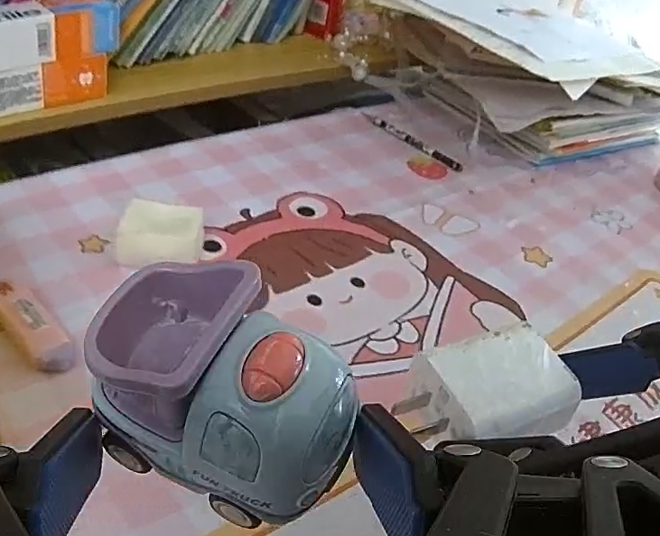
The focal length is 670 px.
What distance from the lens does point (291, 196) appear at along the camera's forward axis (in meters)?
0.528

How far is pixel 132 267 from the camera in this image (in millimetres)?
424

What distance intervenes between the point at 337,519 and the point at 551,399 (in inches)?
5.00

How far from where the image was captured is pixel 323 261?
1.525ft

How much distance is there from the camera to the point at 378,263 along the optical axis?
47.3cm

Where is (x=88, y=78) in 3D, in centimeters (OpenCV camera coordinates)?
(-19.7, -15.7, 51.5)

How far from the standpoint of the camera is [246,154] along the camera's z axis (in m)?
0.569

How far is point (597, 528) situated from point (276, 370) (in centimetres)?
6.7

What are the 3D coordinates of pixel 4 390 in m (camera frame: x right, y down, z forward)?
(-0.171, 0.066, 0.324)

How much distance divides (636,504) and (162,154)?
0.516 meters

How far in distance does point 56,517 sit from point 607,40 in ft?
2.423

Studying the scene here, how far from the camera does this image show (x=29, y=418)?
314 millimetres

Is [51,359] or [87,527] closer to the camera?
[87,527]

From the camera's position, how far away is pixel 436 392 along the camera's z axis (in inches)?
9.16

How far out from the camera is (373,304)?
1.433ft

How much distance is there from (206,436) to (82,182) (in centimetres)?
42.2

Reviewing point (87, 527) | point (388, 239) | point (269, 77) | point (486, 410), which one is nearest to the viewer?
point (486, 410)

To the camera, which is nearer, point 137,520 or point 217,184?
point 137,520

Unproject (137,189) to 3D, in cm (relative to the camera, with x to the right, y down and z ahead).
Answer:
(-14.7, -6.0, 50.1)

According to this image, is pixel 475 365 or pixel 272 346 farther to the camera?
pixel 475 365

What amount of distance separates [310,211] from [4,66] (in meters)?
0.265

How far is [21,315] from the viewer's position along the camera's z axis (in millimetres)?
346

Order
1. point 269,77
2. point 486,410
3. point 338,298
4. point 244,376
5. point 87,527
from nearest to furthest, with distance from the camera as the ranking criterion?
point 244,376
point 486,410
point 87,527
point 338,298
point 269,77
